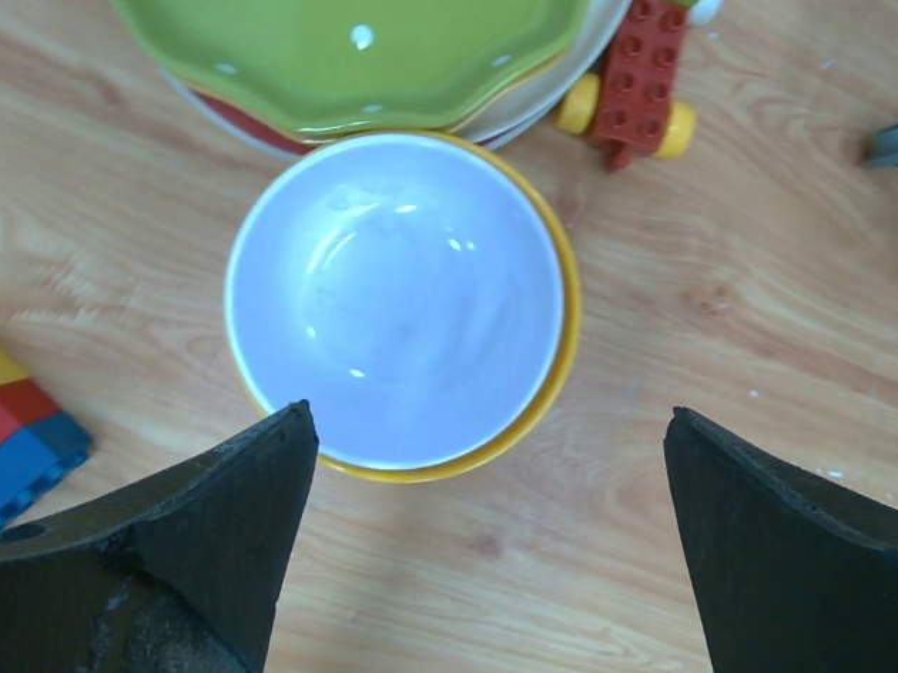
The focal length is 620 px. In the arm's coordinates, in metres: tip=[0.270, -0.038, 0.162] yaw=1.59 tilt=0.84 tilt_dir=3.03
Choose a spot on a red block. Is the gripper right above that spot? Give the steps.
Red block: pixel (12, 405)
Going straight down, the gripper lands at: (460, 385)
Error right in the image ≈ -0.177 m
Error up in the image ≈ -0.015 m
Image right, in the arm's axes = (cos(yaw), sin(yaw)) = (cos(1.59), sin(1.59)) = (-0.019, 1.000)
Image up, in the arm's axes = (-sin(yaw), cos(yaw)) = (-1.000, -0.019)
Move = error right × image right + error up × image up = -0.177 × (-0.019, 1.000) + (-0.015) × (-1.000, -0.019) = (0.018, -0.177) m
Target = tip + move = (0.270, -0.038) + (0.018, -0.177) = (0.288, -0.215) m
Length of the move = √(0.018² + (-0.177)²) = 0.178 m
Lined up (within 0.02 m)? 0.178 ≥ 0.02, so no
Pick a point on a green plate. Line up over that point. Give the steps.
Green plate: pixel (335, 67)
Going straight down, the gripper lands at: (460, 385)
Error right in the image ≈ -0.045 m
Error up in the image ≈ 0.112 m
Image right, in the arm's axes = (cos(yaw), sin(yaw)) = (cos(1.59), sin(1.59)) = (-0.019, 1.000)
Image up, in the arm's axes = (-sin(yaw), cos(yaw)) = (-1.000, -0.019)
Move = error right × image right + error up × image up = -0.045 × (-0.019, 1.000) + 0.112 × (-1.000, -0.019) = (-0.111, -0.047) m
Target = tip + move = (0.270, -0.038) + (-0.111, -0.047) = (0.159, -0.085) m
Length of the move = √((-0.111)² + (-0.047)²) = 0.121 m
Lined up before the move (within 0.02 m)? 0.121 ≥ 0.02, so no
